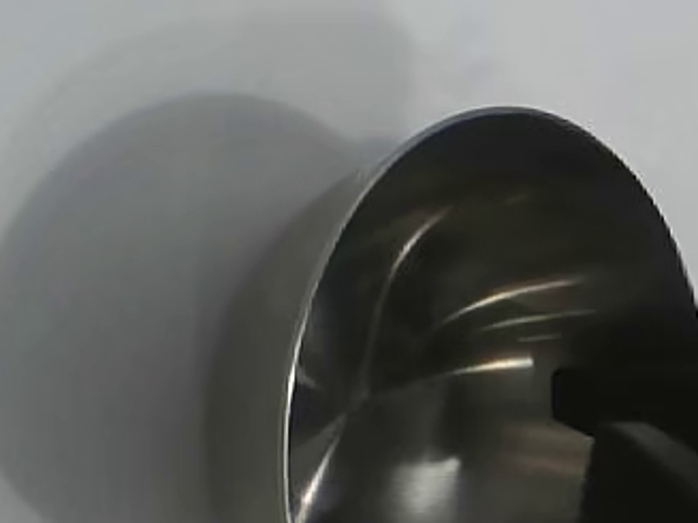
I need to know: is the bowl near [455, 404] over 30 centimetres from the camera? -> yes
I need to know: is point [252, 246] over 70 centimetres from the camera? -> no
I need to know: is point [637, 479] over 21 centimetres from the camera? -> no
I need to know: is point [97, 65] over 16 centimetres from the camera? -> yes
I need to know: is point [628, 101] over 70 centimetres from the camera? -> no
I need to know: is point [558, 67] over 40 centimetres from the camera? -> yes
